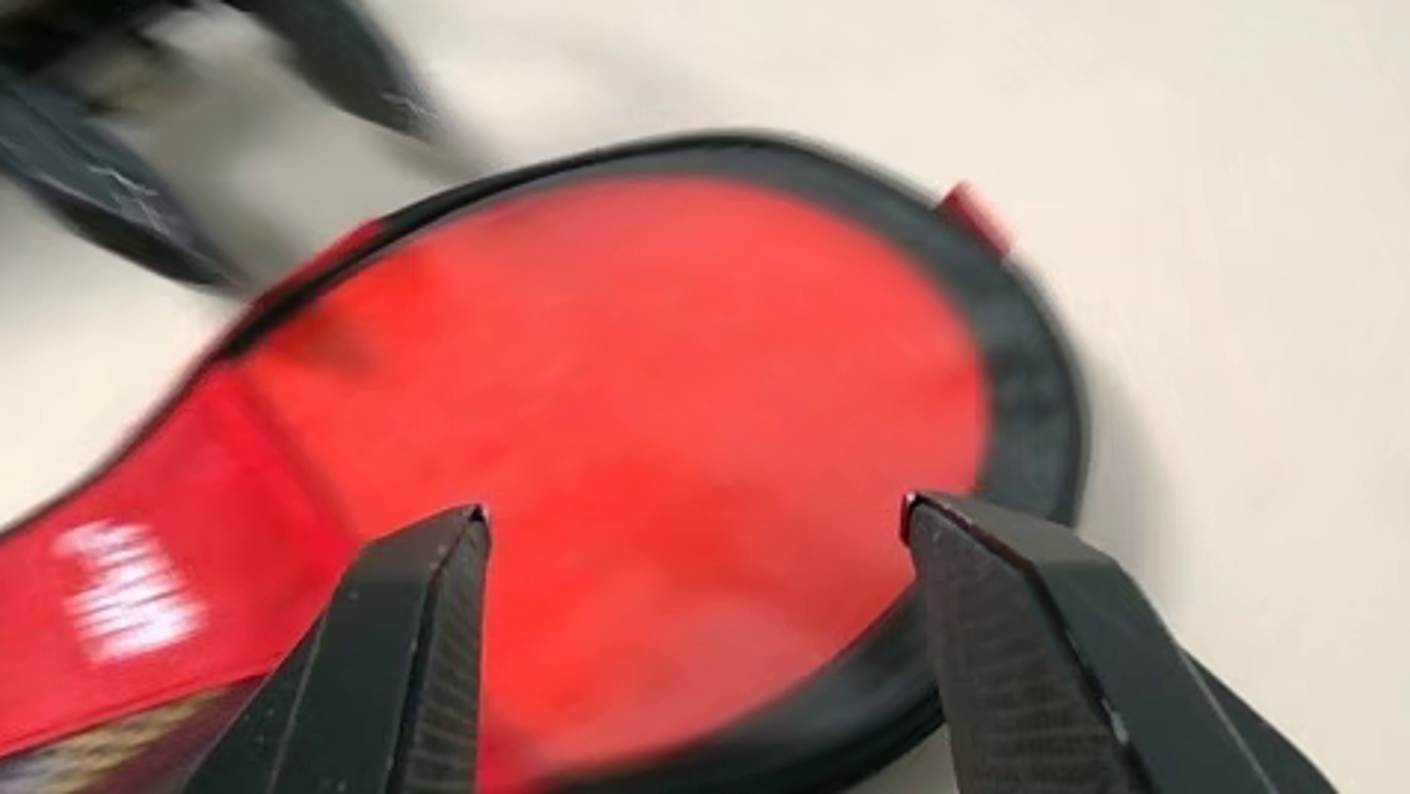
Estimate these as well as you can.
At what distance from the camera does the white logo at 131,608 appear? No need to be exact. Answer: 0.23 m.
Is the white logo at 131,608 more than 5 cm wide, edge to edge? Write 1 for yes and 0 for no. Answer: 0
